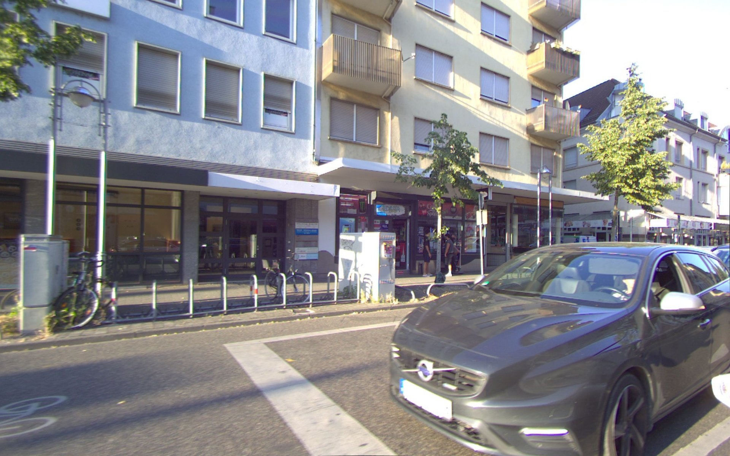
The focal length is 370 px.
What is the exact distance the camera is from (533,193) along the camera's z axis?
19123 mm

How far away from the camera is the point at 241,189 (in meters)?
11.3

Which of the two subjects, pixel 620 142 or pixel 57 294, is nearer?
pixel 57 294

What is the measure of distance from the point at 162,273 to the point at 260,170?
4215 millimetres

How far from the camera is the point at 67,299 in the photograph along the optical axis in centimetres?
680

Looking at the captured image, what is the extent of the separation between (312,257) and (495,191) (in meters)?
9.99

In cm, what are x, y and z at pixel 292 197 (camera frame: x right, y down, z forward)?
(-264, -114, 1306)

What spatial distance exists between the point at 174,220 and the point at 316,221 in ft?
15.2

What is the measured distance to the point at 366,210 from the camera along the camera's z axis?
14.7m

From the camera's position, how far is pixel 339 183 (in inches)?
553

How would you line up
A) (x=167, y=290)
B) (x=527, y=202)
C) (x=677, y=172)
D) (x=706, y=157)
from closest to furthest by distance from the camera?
(x=167, y=290)
(x=527, y=202)
(x=677, y=172)
(x=706, y=157)

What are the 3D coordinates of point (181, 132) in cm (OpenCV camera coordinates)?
(-557, -282, 1121)

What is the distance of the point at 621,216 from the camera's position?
17.6 metres

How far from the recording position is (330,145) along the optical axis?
45.5 ft

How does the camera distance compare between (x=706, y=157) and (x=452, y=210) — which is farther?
(x=706, y=157)

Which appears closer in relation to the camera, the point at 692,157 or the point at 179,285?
the point at 179,285

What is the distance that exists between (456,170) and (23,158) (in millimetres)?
10290

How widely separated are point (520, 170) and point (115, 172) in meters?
17.7

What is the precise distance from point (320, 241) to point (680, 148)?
32.4 m

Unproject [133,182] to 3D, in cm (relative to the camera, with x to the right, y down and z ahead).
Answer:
(-638, -126, 1019)

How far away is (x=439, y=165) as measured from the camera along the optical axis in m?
11.5

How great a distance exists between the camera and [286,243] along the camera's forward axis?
13459 mm

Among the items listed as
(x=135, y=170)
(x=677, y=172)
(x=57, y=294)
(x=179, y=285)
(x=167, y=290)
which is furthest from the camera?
(x=677, y=172)
